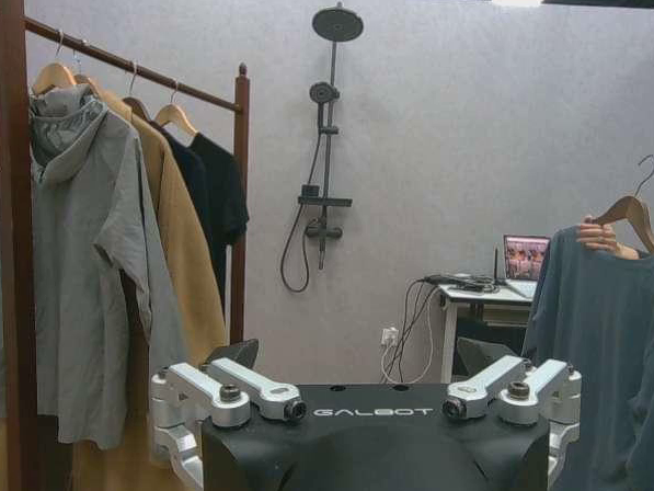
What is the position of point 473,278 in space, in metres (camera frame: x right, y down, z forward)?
(0.726, 0.166, 2.111)

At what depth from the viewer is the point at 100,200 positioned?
82.0 centimetres

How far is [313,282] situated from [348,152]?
28.26 inches

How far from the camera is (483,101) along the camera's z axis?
2235 mm

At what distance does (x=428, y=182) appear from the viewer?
228.5cm

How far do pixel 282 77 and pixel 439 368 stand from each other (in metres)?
1.77

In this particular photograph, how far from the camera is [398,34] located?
7.282 ft

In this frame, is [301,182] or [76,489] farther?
[301,182]

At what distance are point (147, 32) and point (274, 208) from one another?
1129 millimetres

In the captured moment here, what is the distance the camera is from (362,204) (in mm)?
2308

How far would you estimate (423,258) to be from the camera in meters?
2.32

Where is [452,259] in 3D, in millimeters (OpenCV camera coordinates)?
(682, 75, 2318)

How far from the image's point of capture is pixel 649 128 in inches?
87.36

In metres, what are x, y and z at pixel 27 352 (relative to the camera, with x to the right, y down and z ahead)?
(-0.578, 0.207, 0.838)

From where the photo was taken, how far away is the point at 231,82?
7.439ft

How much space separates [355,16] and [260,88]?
0.67 metres

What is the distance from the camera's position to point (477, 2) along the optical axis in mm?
2100

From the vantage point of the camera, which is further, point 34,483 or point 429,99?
point 429,99

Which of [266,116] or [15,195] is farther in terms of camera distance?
[266,116]

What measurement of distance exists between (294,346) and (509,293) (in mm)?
1164

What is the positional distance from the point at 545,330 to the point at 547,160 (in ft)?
4.82
